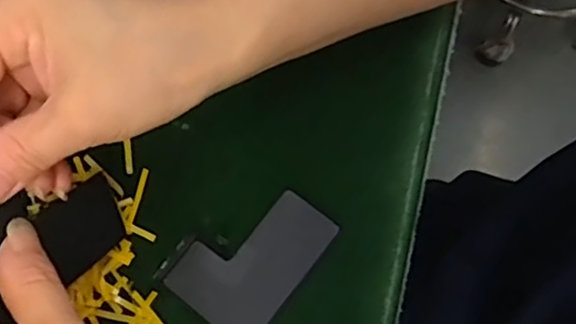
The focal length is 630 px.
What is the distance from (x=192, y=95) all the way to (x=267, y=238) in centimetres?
9.9

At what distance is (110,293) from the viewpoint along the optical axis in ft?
1.00

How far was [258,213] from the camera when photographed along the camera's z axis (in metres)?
0.32

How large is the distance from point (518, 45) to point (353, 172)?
0.84m

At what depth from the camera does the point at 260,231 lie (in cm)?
31.0

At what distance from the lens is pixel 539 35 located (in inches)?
41.40

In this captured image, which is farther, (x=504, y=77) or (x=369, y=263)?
(x=504, y=77)

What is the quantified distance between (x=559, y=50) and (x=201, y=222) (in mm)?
914

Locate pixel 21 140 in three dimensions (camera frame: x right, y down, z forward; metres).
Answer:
(-0.097, -0.008, 0.224)

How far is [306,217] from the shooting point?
312 millimetres

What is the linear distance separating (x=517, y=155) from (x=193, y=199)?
84.5 centimetres

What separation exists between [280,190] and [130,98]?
112mm

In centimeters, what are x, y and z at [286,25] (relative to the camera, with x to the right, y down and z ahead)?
(-0.1, -5.4, 25.1)

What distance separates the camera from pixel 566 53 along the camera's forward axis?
1.07 meters

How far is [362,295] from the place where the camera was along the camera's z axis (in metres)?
0.31

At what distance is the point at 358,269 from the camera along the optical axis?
310 millimetres

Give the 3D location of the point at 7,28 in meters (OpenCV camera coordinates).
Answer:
(-0.097, -0.046, 0.214)

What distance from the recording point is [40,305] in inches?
8.64

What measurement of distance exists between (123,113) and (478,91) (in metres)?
0.94

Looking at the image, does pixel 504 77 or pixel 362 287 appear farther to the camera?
pixel 504 77

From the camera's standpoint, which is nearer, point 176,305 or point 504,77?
point 176,305

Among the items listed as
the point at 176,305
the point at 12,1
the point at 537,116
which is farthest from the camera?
the point at 537,116

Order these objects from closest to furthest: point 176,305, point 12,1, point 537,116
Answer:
point 12,1 → point 176,305 → point 537,116
